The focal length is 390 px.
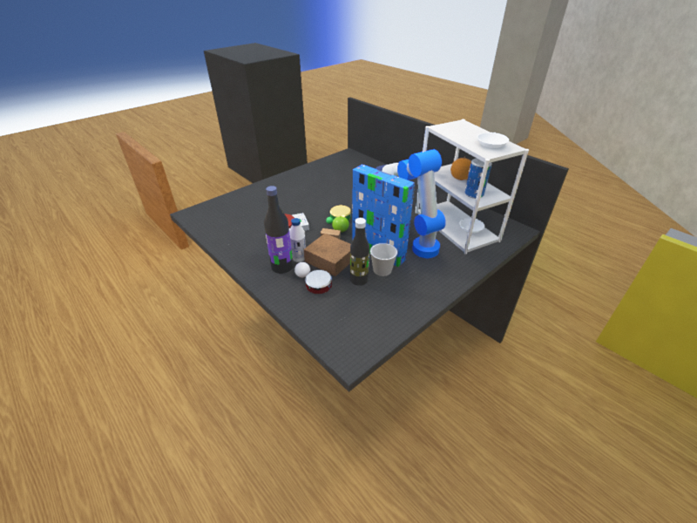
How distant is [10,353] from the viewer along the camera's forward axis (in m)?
1.87

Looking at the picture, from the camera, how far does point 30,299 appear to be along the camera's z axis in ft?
7.09

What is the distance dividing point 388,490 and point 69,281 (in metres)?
2.11

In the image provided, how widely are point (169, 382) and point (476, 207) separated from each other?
150.3 cm

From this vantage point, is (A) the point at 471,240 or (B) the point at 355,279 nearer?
(B) the point at 355,279

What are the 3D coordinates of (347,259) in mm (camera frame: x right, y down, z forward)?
(-4, -7, 1321)

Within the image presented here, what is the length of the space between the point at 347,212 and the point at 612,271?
1809 millimetres

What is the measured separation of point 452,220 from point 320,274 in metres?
0.61

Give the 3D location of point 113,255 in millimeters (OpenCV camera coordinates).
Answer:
(-1494, -36, 2465)

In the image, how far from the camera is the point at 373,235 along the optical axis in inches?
52.61

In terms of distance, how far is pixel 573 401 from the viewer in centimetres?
167.4

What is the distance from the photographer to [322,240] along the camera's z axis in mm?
1364

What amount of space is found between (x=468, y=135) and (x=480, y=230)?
0.35m

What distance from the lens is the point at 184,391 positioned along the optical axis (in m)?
1.71

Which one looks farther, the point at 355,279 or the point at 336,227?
the point at 336,227

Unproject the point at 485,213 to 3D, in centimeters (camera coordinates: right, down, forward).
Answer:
(56.7, -19.6, 160.1)

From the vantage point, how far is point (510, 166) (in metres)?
1.48

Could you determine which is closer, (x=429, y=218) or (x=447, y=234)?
(x=429, y=218)

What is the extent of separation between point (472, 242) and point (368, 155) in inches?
34.00

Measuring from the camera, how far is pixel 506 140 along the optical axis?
1.23 m

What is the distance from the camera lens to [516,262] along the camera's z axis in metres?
1.64
